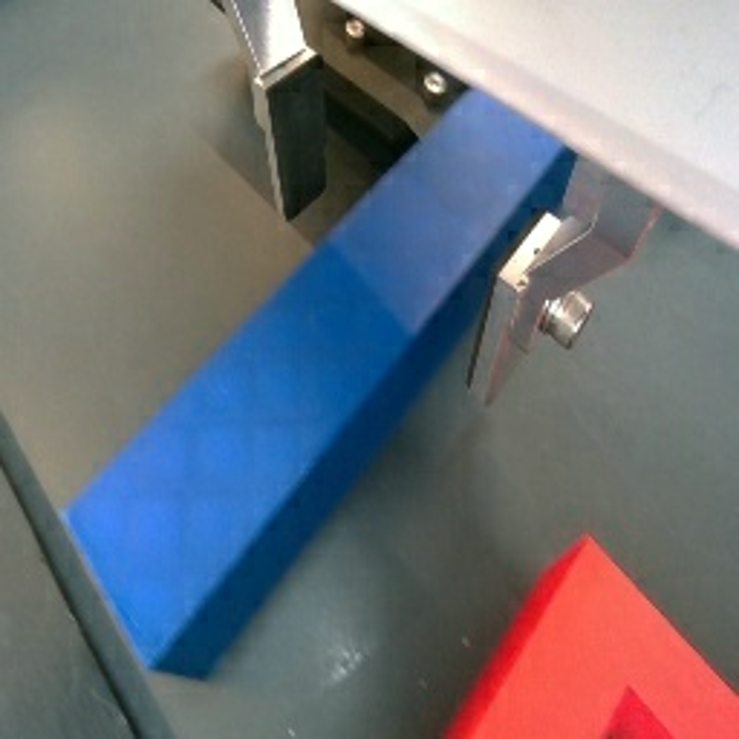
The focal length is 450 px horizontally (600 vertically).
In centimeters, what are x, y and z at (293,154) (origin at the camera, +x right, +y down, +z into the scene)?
(-2.5, -5.9, 16.4)

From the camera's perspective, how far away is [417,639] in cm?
12.6

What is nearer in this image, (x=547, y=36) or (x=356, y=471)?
(x=547, y=36)

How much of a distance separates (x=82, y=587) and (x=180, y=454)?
57mm

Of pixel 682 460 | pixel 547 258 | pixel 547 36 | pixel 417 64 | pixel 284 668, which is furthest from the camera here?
pixel 417 64

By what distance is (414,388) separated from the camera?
0.474 ft

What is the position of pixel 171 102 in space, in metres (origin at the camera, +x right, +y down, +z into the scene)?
(-0.093, -0.098, 0.219)

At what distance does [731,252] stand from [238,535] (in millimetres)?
202

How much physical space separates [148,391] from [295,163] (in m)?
0.082

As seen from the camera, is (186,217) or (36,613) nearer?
(36,613)

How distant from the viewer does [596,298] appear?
0.170m

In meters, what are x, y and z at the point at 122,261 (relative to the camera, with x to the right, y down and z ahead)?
(-0.097, -0.033, 0.181)

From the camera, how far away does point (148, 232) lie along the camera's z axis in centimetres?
18.7

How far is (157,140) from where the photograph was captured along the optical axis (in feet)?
0.684

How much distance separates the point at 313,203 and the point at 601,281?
11.8 centimetres

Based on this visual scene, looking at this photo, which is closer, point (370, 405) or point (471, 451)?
point (370, 405)

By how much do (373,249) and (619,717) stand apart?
0.360 ft

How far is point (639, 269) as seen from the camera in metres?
0.174

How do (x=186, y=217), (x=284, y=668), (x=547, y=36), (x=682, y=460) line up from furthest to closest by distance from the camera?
(x=186, y=217)
(x=682, y=460)
(x=284, y=668)
(x=547, y=36)

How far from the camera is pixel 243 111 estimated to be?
0.215 meters

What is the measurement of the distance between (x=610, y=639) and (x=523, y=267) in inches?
2.59

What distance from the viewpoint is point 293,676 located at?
124 mm

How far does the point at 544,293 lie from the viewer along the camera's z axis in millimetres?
105
